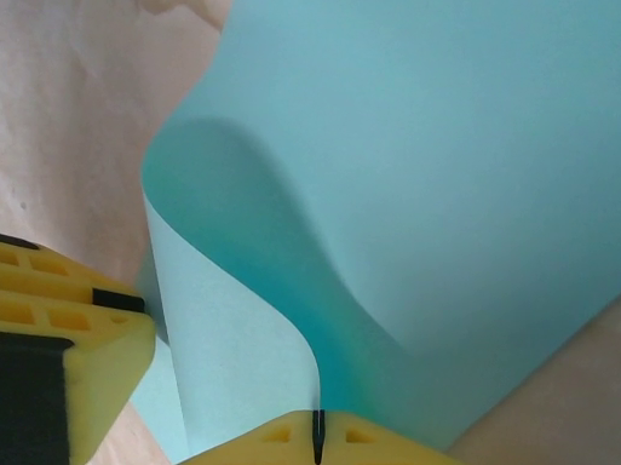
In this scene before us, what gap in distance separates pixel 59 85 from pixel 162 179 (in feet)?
0.222

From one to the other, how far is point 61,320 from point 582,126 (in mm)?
118

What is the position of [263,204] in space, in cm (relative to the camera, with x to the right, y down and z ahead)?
(-1.1, -0.6, 10.9)

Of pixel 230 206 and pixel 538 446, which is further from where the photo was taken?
pixel 230 206

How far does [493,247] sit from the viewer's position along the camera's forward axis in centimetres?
7.9

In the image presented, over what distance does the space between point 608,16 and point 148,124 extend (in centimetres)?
11.1

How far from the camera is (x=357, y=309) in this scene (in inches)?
3.84

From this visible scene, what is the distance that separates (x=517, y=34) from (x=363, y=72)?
0.028m

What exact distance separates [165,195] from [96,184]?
0.043m

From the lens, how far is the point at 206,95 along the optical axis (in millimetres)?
119

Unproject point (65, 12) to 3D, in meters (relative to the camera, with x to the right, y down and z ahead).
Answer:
(-0.078, -0.070, 0.155)

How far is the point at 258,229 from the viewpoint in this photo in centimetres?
11.1

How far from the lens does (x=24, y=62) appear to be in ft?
0.586

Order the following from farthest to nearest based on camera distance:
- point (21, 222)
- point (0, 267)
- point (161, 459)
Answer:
point (21, 222) → point (161, 459) → point (0, 267)

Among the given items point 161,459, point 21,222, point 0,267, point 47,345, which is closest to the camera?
point 47,345

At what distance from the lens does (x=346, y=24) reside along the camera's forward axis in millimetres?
92

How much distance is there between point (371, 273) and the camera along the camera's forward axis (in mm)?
95

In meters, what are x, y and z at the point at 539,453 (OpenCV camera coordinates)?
(0.039, 0.038, 0.078)

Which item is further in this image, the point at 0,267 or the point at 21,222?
the point at 21,222

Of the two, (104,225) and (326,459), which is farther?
(104,225)

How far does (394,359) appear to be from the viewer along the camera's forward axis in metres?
0.094

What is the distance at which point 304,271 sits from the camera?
10.4 cm

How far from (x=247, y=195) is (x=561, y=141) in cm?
6.6
